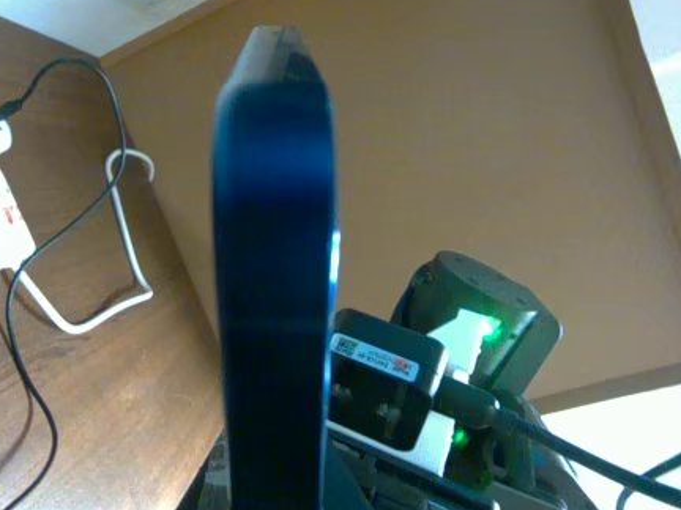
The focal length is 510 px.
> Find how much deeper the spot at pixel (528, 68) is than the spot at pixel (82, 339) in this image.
Estimated 26.0 cm.
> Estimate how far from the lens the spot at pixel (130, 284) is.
About 69.6 cm from the camera.
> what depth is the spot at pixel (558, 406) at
I'd estimate 87.1 cm.
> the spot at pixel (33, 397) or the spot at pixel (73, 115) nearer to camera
The spot at pixel (33, 397) sits closer.
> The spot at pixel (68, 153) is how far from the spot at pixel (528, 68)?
That's roughly 68.1 cm.
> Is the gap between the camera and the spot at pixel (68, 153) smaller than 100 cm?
yes
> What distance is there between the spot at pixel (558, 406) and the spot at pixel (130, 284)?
Looks like 70.5 cm.
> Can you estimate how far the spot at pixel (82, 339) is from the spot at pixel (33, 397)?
That's roughly 10.9 cm.
